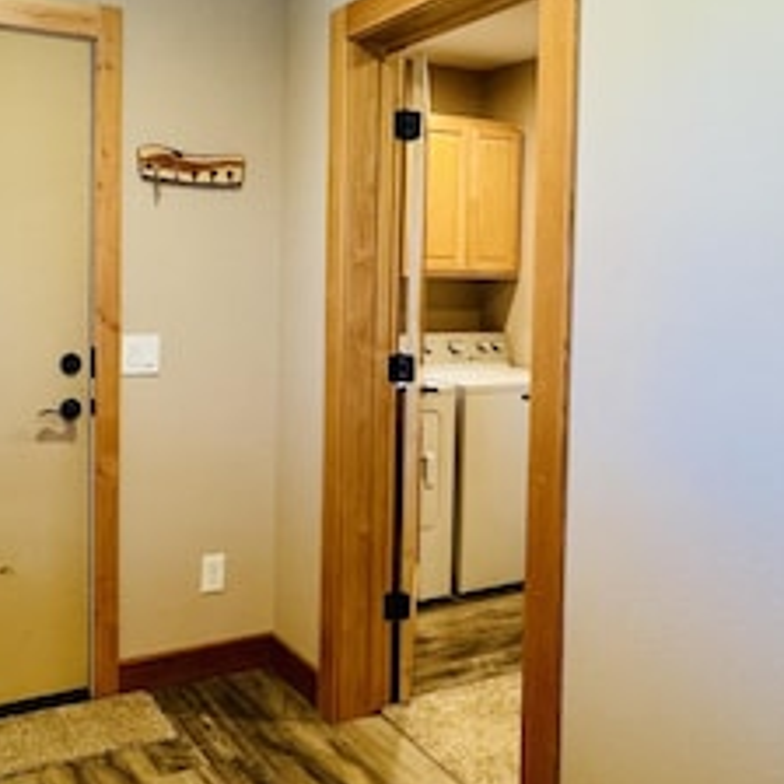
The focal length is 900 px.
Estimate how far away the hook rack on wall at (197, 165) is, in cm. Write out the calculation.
Opposite edges: (135, 163), (247, 170)
True size ≈ 36.1 cm
Apparent size = √((247 - 135)² + (170 - 163)²) = 112 px
Depth = focal length · true size / apparent size = 900 · 36.1 / 112 = 290.1 cm
